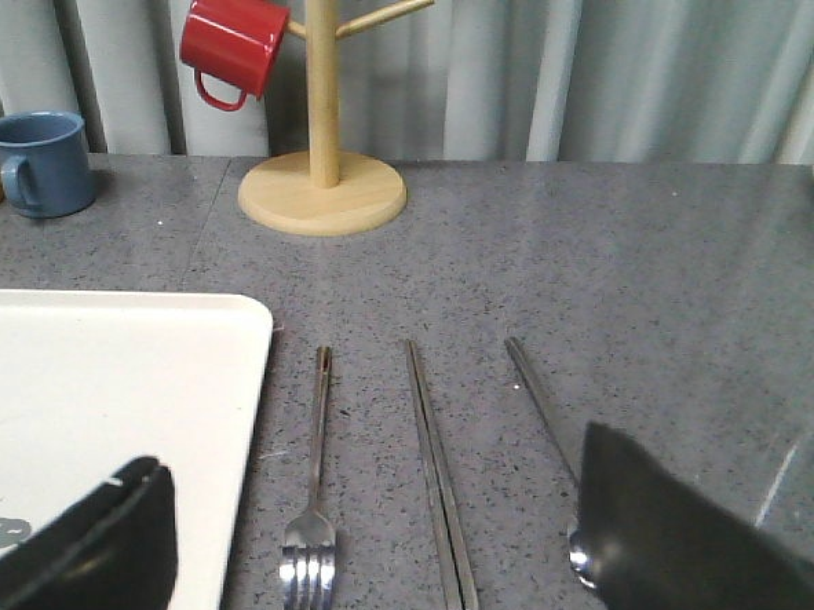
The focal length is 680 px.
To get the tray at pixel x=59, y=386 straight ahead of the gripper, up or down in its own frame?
down
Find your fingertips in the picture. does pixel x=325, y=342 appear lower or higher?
higher
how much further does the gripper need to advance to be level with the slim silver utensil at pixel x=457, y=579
around 0.147 m
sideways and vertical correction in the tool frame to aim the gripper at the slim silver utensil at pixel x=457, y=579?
right: 0.036 m, then down: 0.147 m
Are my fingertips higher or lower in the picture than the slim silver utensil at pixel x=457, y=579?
higher
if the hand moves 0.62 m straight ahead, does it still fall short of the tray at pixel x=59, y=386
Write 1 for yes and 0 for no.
0
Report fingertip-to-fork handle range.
around 0.310 m
